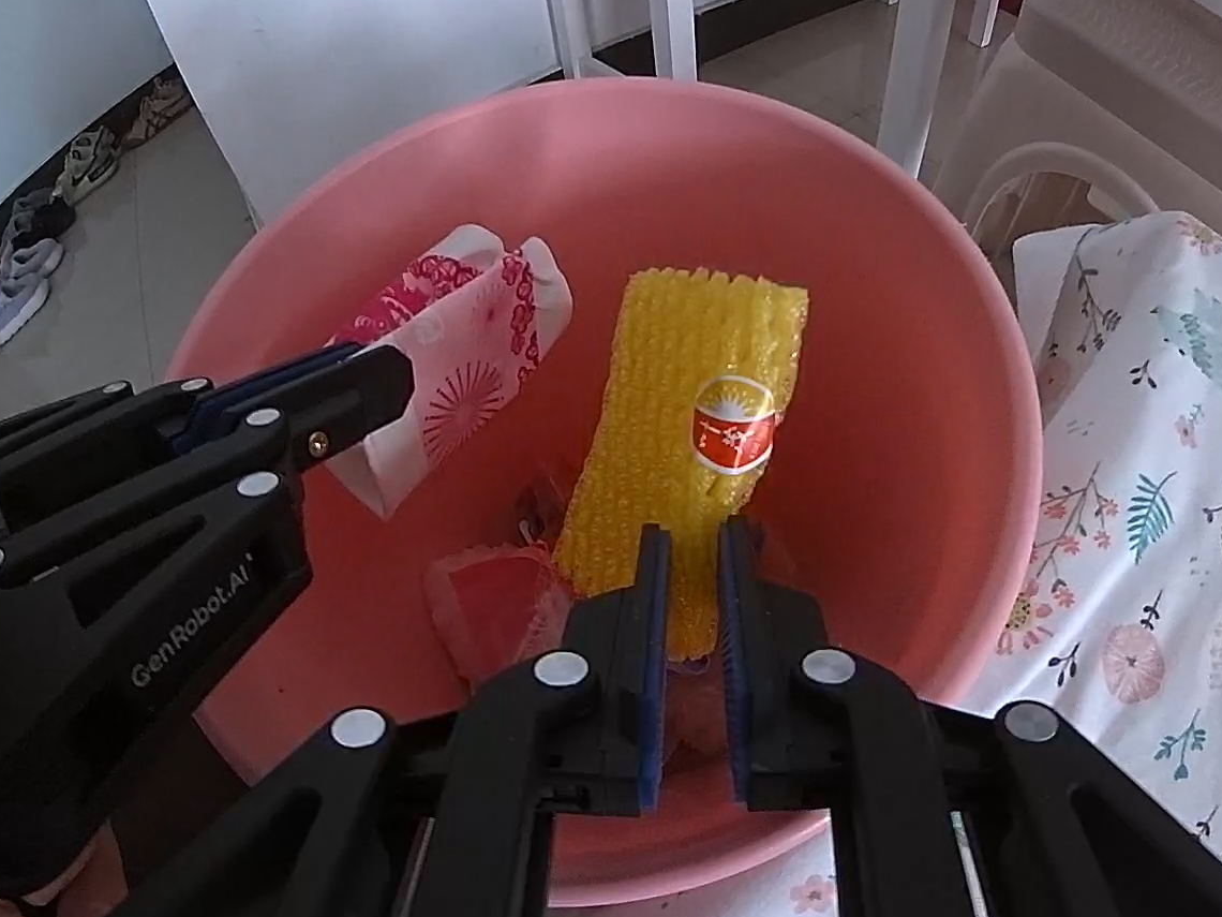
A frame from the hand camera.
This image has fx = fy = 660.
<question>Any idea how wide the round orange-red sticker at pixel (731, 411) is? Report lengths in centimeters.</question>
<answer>1.5</answer>
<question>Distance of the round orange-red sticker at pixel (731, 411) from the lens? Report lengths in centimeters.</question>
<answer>12.1</answer>
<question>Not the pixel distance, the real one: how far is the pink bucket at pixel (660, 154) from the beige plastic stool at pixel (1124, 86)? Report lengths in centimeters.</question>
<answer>34.1</answer>
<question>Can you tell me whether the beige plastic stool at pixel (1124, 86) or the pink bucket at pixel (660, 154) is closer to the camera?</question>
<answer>pink bucket</answer>
